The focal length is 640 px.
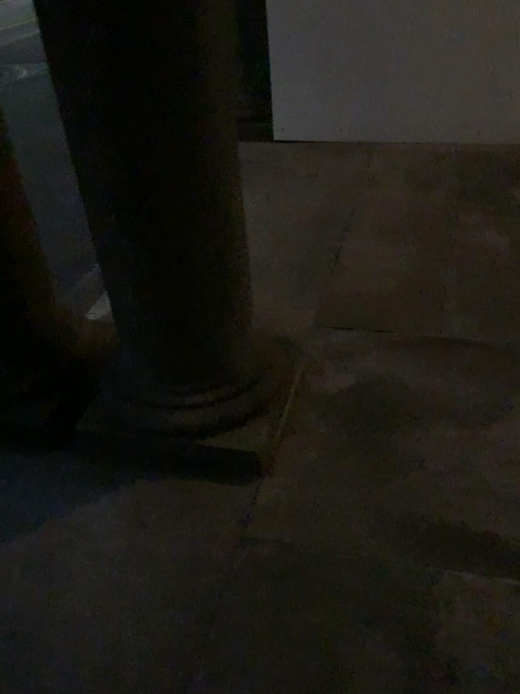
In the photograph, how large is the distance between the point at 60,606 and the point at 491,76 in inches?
141

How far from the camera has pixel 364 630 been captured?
4.64 feet

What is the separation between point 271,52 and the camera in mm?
3946

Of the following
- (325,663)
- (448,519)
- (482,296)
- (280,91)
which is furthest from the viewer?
(280,91)

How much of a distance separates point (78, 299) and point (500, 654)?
1.93 meters

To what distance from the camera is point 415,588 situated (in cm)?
149

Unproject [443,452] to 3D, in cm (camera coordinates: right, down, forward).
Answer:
(53, 31, 184)

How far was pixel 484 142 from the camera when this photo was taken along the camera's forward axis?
3922 mm

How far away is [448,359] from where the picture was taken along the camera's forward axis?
2199 millimetres

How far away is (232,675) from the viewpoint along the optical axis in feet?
4.45

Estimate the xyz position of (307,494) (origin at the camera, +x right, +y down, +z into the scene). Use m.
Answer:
(0.13, 0.41, 1.75)

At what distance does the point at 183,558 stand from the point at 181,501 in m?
0.20

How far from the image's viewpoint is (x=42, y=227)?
4024 millimetres

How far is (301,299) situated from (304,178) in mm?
1357

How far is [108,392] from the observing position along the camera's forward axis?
1.98m

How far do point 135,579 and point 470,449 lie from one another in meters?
0.99

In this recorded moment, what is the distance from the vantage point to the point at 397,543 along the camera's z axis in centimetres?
160

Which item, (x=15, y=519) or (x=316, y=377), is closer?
(x=15, y=519)

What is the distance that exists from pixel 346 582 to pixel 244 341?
72 centimetres

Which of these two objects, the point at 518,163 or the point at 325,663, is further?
the point at 518,163

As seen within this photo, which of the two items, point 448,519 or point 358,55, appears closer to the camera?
point 448,519

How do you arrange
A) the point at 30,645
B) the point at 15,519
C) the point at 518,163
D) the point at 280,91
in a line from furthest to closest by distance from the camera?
the point at 280,91, the point at 518,163, the point at 15,519, the point at 30,645

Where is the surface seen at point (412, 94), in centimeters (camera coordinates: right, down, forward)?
(93, -154, 387)
